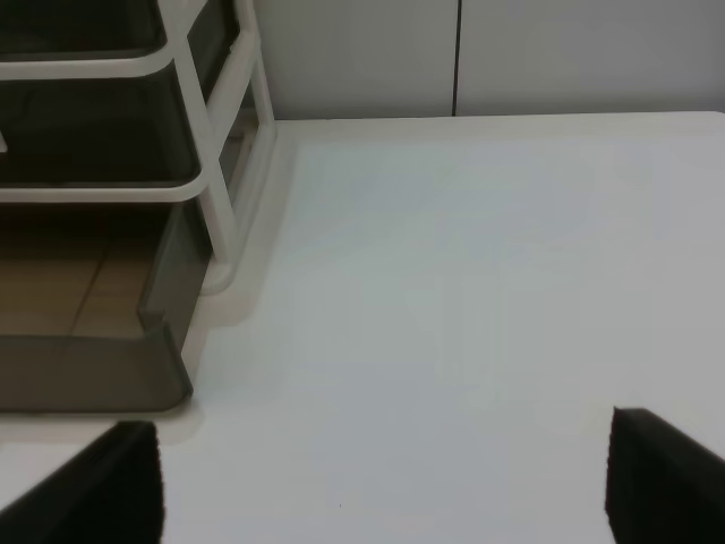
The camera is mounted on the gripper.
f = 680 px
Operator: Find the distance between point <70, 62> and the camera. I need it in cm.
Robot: 38.3 centimeters.
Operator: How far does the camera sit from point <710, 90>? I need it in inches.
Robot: 25.7 inches.
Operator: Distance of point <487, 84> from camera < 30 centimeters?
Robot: No.
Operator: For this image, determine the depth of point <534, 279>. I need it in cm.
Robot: 49.6 centimeters.
